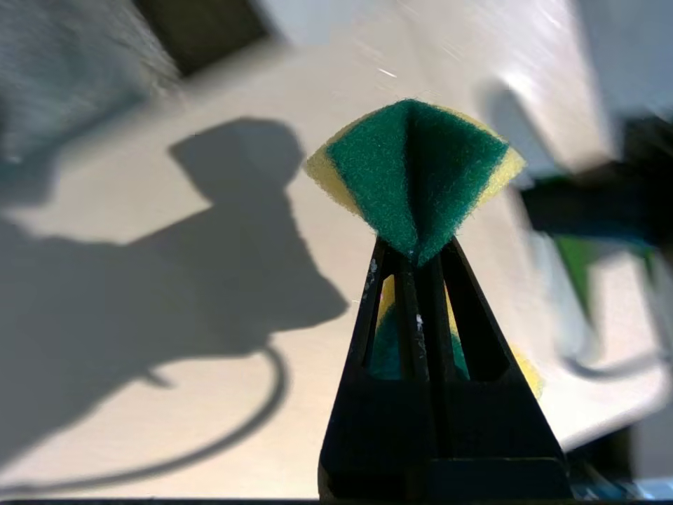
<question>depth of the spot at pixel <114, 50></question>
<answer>about 61.1 cm</answer>
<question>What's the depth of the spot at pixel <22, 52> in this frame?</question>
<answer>about 55.7 cm</answer>
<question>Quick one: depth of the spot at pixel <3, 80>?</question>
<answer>about 54.4 cm</answer>
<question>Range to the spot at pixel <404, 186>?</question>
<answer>about 11.1 cm</answer>
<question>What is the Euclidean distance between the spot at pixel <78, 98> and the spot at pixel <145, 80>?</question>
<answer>about 8.5 cm</answer>
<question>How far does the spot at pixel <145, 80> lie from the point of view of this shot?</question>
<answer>about 62.8 cm</answer>
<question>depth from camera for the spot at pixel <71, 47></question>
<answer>about 58.4 cm</answer>
